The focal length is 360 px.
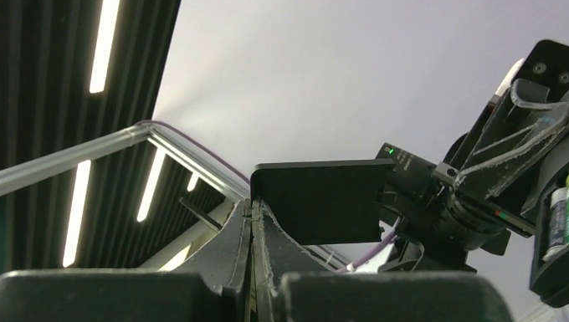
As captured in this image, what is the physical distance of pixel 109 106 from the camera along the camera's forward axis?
2.49 metres

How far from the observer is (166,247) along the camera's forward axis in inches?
161.51

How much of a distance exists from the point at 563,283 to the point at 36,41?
236.1 centimetres

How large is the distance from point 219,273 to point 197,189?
3880mm

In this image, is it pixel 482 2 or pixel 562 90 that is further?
pixel 482 2

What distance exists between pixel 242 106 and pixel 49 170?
41.4 cm

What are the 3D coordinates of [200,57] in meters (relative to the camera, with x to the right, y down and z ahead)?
(-0.192, -0.235, 0.809)

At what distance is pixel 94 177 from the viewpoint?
2.81 metres

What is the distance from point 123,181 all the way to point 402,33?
117.85 inches

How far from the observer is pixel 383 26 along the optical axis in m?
0.64

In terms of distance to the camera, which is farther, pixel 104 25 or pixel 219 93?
pixel 104 25

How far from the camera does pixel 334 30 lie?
2.216 feet

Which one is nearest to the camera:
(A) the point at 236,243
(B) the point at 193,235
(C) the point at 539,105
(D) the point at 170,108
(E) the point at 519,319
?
(A) the point at 236,243

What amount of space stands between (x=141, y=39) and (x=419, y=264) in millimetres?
2591

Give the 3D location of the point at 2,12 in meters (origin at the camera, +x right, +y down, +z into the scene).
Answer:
(-1.387, -0.731, 1.664)

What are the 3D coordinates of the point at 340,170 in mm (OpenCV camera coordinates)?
(23, 4, 153)

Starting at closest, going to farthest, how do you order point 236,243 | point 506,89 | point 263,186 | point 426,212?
point 236,243 → point 263,186 → point 506,89 → point 426,212

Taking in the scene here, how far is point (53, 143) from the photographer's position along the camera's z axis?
2.23 meters

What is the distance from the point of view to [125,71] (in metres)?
2.47

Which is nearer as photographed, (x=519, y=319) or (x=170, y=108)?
(x=519, y=319)

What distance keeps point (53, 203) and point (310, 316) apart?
3.09 metres

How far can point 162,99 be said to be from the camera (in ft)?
2.93

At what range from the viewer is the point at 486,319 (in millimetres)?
33
